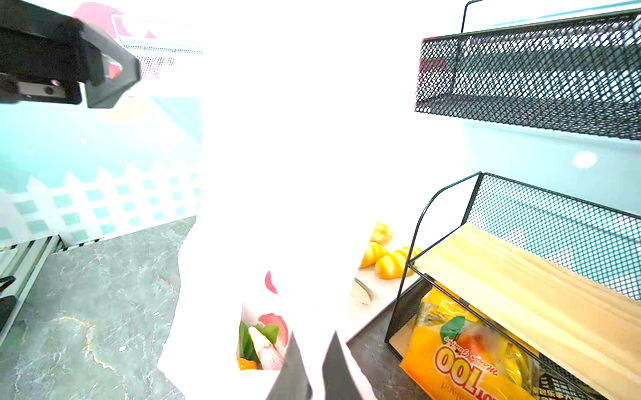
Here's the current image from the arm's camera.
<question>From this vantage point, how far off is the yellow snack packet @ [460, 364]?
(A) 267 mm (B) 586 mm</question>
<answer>A</answer>
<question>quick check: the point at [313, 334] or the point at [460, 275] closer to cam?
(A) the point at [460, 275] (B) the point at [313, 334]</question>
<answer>B</answer>
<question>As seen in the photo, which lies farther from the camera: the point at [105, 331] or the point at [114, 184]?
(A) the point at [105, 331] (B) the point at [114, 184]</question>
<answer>B</answer>
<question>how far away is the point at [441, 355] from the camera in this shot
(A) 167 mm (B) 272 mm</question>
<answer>B</answer>
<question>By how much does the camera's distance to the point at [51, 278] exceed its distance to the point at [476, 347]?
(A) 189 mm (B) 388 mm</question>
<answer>A</answer>
